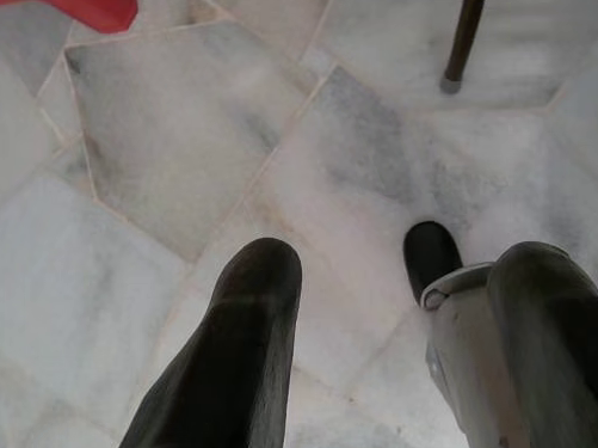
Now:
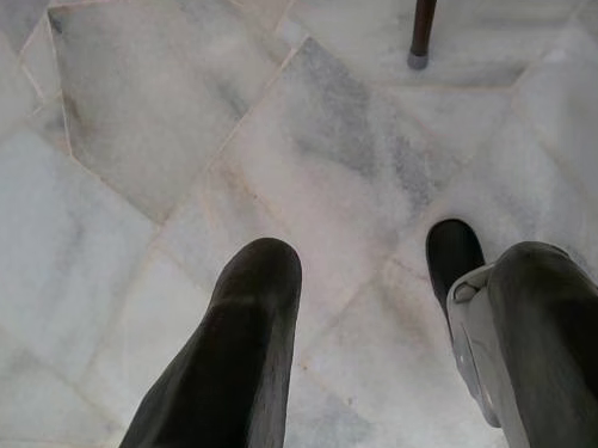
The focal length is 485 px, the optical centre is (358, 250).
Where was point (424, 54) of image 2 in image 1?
[458, 78]
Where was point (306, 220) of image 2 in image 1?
[344, 251]
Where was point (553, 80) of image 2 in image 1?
[587, 98]
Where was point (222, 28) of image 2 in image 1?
[247, 60]
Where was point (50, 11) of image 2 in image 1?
[67, 51]
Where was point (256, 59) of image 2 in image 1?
[284, 90]
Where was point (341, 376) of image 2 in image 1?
[388, 406]
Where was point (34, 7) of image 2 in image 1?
[49, 48]
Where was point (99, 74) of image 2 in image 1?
[121, 113]
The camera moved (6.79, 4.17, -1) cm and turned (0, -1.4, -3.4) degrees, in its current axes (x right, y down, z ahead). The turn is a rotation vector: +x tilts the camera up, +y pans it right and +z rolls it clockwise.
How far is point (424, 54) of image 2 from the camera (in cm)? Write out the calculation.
Match in image 1: (458, 78)
Lens distortion: small
Corrected for the turn = (458, 78) rotated by (0, 1.4, 3.4) degrees = (481, 84)
Disparity in x = 481 − 424 = 57 px
Pixels from centre = 481 − 358 = 123 px
Depth = (focal length × move right − pixels from centre × move ahead) ÷ disparity = (485 × 6.79 − 123 × (-1)) ÷ 57 = (3293.15 − (-123)) ÷ 57 = 3416.15 ÷ 57 = 59.9 cm
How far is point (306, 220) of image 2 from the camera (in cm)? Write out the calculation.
Match in image 1: (344, 251)
Lens distortion: small
Corrected for the turn = (344, 251) rotated by (0, 1.4, 3.4) degrees = (356, 251)
Disparity in x = 356 − 306 = 50 px
Pixels from centre = 356 − 358 = -2 px
Depth = (focal length × move right − pixels from centre × move ahead) ÷ disparity = (485 × 6.79 − (-2) × (-1)) ÷ 50 = (3293.15 − 2) ÷ 50 = 3291.15 ÷ 50 = 65.8 cm
